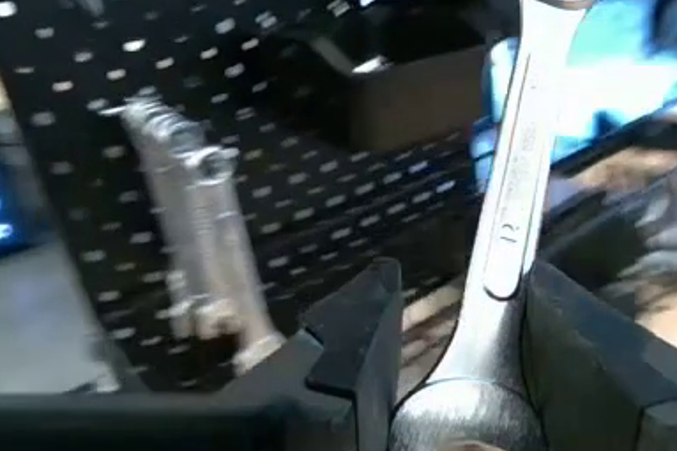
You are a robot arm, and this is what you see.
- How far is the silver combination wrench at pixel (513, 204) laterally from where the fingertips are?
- Something like 1.4 centimetres right.
